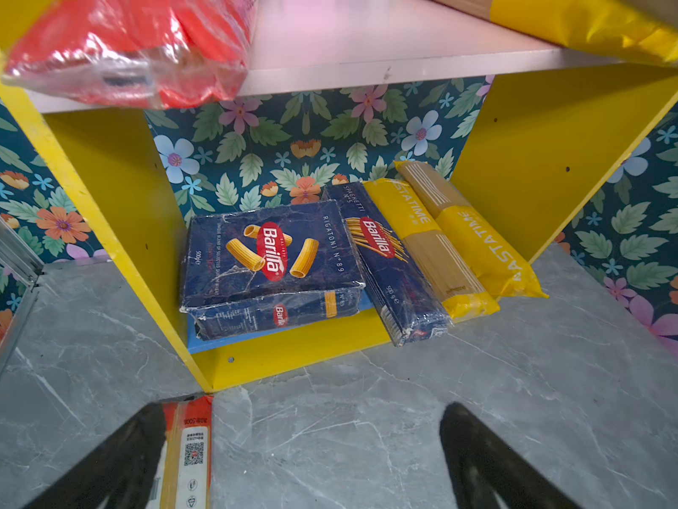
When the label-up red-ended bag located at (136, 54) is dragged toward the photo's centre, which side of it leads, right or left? Right.
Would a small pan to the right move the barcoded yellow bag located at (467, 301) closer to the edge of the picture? No.
